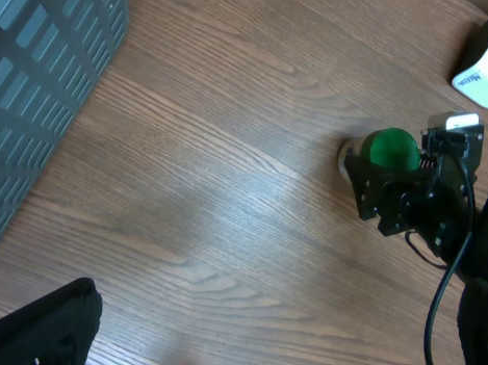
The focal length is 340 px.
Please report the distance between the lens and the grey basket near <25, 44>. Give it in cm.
Maybe 19.2 cm.

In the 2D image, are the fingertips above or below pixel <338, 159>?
The fingertips appear below pixel <338, 159> in the 2D image.

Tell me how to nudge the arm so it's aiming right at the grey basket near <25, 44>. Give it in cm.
Adjust 13.7 cm left and 5.7 cm up.

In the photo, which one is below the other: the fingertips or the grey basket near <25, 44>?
The fingertips appear below the grey basket near <25, 44> in the photo.

